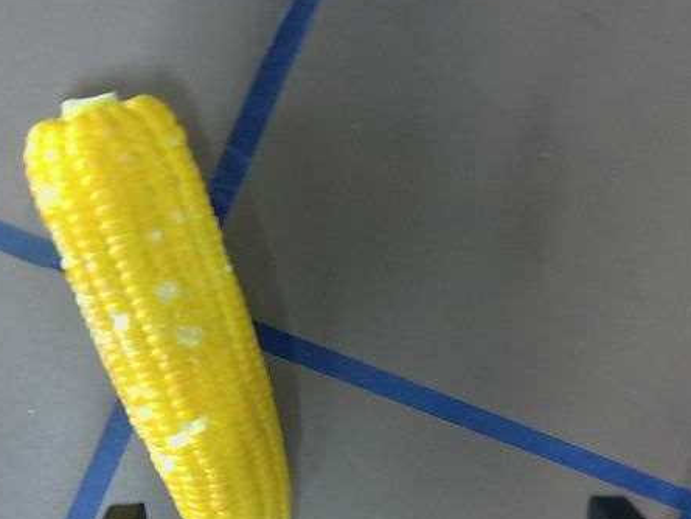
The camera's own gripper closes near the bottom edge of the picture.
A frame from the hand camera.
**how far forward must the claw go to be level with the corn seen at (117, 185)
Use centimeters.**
around 4.7cm

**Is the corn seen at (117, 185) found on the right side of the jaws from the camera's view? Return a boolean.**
false

